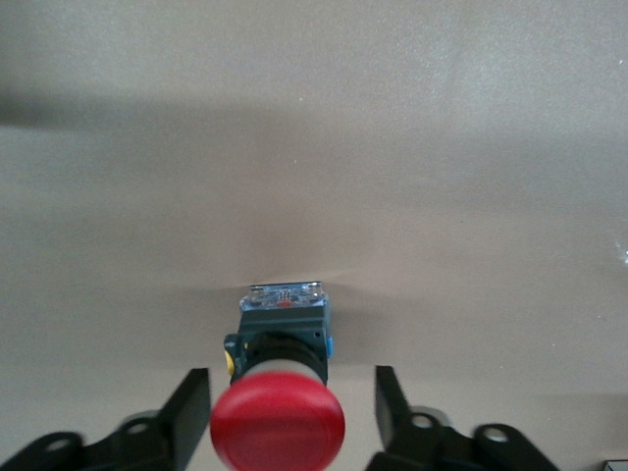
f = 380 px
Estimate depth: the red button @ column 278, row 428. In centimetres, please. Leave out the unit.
10.4

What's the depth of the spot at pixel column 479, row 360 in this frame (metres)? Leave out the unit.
0.197

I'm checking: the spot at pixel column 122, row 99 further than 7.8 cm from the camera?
yes

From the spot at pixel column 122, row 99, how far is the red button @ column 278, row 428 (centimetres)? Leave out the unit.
12.9

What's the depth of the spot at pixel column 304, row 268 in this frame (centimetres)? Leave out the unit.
17.3

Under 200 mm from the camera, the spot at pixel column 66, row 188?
yes

